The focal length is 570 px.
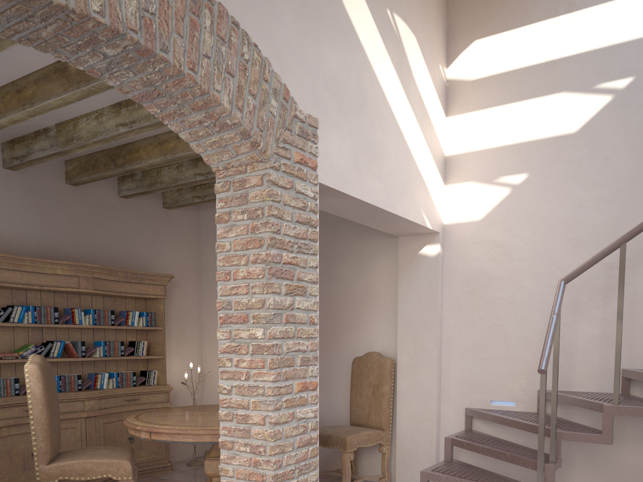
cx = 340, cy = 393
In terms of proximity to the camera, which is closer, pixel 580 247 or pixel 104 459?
pixel 104 459

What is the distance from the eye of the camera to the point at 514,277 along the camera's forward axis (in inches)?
180

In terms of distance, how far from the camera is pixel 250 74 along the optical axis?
8.98 ft

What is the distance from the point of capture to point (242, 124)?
2701mm

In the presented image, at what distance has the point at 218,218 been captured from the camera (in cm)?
311

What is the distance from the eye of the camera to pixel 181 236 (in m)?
6.15

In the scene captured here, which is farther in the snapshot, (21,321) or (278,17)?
(21,321)

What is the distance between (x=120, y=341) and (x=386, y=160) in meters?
2.99

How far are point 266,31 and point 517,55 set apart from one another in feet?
8.20

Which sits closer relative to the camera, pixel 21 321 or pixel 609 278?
pixel 609 278

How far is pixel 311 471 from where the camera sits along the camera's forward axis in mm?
3339

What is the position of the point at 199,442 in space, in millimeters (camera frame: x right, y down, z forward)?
(-956, 337, 3848)

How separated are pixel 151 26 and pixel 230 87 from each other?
1.47 feet

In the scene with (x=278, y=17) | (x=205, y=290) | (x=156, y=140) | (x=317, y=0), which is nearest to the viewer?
(x=278, y=17)

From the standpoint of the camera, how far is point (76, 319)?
16.2 feet

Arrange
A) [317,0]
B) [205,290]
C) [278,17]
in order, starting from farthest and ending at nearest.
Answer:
[205,290], [317,0], [278,17]

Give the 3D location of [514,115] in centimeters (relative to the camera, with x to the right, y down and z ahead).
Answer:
(136, -218, 447)

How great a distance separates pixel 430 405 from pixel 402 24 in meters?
2.88

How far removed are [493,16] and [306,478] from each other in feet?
12.9

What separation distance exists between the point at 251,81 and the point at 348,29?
3.66 ft

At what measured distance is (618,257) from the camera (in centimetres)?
416

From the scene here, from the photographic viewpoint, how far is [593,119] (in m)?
4.17

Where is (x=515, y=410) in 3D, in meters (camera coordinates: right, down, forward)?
(1.43, 0.14, 4.64)
